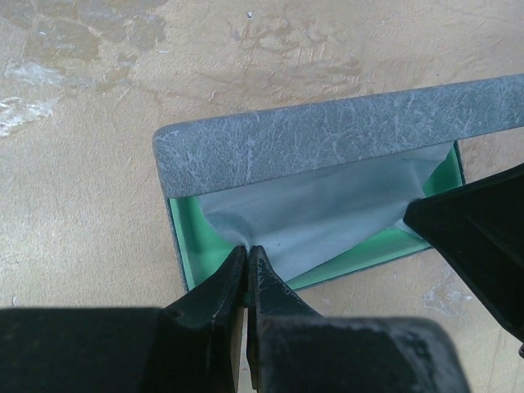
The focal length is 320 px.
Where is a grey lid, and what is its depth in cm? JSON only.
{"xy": [206, 155], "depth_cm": 7.2}
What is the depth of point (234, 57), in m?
0.16
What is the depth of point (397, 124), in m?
0.09
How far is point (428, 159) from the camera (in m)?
0.17
